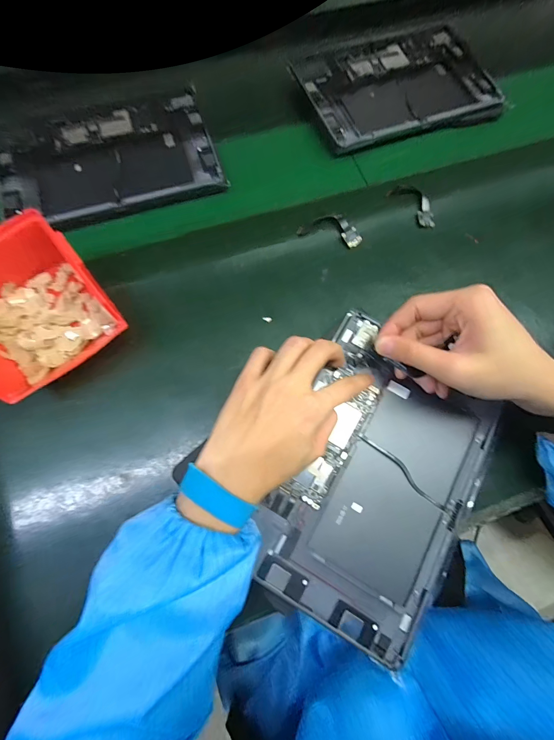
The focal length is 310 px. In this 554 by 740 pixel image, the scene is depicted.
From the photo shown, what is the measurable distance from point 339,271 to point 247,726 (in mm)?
526

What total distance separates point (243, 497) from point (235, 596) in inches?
2.65

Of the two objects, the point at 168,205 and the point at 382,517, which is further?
the point at 168,205

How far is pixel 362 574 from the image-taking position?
259mm

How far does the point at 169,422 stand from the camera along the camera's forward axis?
30.4cm

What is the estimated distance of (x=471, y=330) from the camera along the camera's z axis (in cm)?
23.6

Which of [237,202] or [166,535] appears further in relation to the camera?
[237,202]

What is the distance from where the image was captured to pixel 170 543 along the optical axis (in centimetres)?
20.5

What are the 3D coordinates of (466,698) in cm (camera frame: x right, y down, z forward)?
(13.6, 23.6, 22.1)

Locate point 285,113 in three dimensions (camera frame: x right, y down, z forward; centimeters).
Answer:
(1.2, -38.2, 45.9)

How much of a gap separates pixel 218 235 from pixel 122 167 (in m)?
0.15

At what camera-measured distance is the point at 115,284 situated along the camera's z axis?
13.35 inches

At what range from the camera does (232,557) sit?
0.20 m

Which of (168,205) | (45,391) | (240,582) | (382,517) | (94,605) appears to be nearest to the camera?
(94,605)

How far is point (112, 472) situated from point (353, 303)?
30.0 centimetres

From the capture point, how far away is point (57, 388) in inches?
12.02

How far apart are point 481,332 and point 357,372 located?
0.11m

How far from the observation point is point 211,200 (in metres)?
0.37

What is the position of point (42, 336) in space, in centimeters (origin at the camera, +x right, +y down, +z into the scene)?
(-23.7, -3.4, 31.1)

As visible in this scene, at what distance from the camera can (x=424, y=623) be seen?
0.913 feet

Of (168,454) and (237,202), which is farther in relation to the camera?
(237,202)

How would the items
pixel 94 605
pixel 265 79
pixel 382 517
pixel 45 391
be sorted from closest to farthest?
pixel 94 605 → pixel 382 517 → pixel 45 391 → pixel 265 79

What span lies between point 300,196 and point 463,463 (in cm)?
34.3
